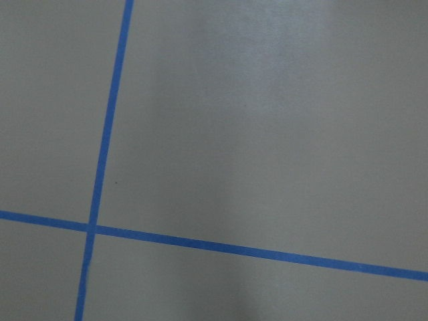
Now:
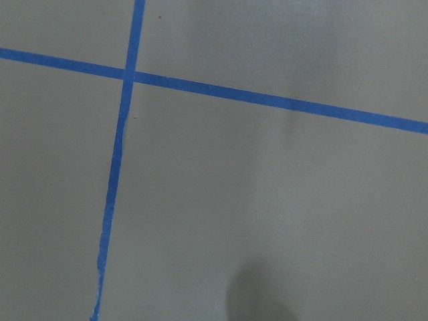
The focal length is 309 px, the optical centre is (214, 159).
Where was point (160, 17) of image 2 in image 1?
[112, 183]
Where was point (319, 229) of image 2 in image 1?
out of view
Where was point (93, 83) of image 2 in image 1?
[64, 236]
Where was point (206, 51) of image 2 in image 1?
[150, 206]
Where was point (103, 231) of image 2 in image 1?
out of view
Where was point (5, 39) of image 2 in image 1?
out of view
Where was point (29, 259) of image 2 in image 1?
out of view
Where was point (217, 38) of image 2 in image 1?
[157, 196]
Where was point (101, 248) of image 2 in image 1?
out of view
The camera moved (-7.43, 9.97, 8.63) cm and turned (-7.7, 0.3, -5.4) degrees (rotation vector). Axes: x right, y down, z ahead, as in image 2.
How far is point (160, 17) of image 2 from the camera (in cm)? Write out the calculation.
Match in image 1: (112, 183)
Lens distortion: small
Corrected for the turn = (112, 183) rotated by (7.7, -0.3, 5.4) degrees = (110, 132)
Shift in y = 132 - 17 = 115 px
Pixels from centre = 132 - 159 = -27 px
Depth = (focal length * move down - pixels from centre * move ahead) / shift = (309 * 9.97 - (-27) * 8.63) / 115 = (3080.73 - (-233.01)) / 115 = 3313.74 / 115 = 28.8 cm
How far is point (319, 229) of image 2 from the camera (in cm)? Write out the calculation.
Match in image 1: out of view, so can't triangulate
Depth by eye ~ 29.8 cm
